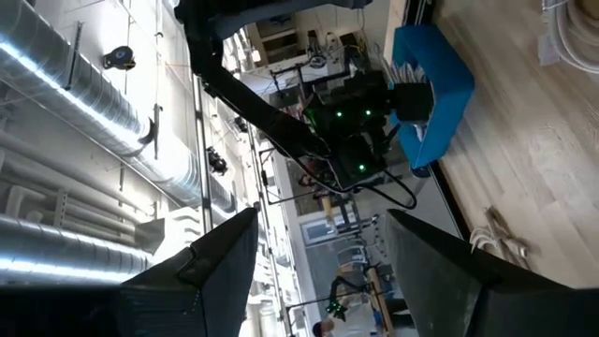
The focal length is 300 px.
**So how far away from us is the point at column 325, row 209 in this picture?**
4428 mm or so.

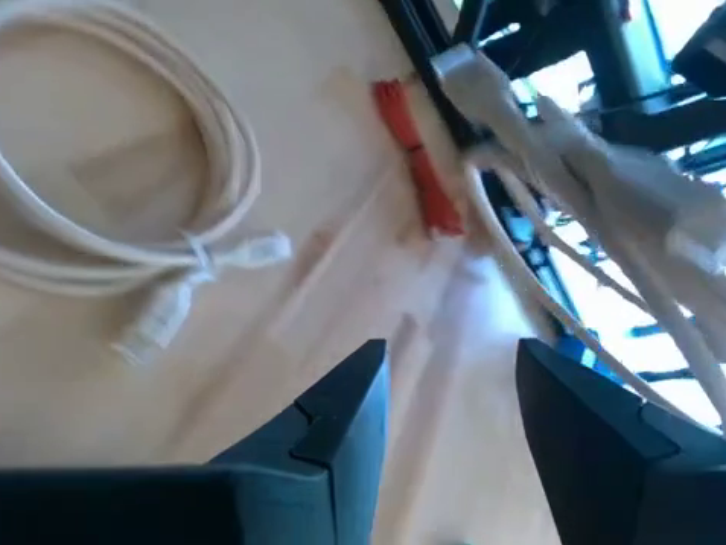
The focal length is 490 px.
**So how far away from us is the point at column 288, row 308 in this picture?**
311 mm or so.

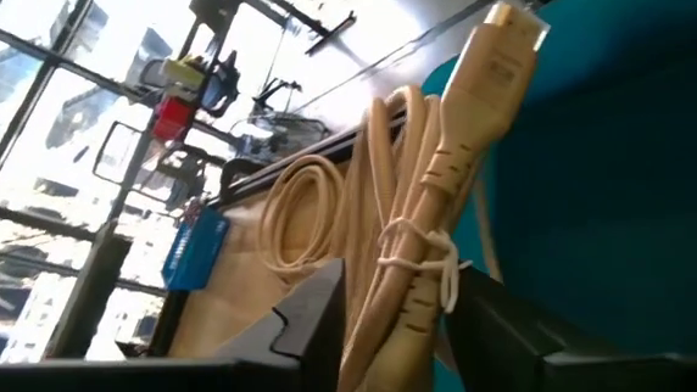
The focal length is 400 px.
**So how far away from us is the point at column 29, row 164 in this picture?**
3150 mm or so.

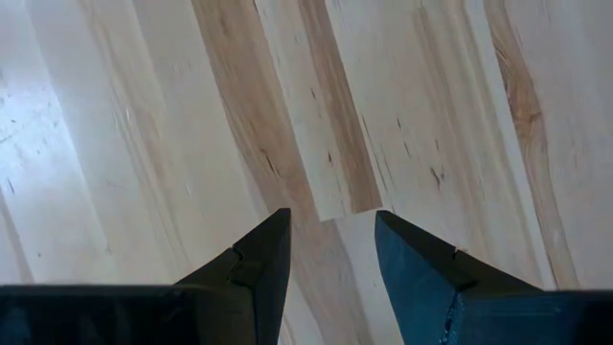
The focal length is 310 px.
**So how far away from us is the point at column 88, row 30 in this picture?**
236 mm or so.

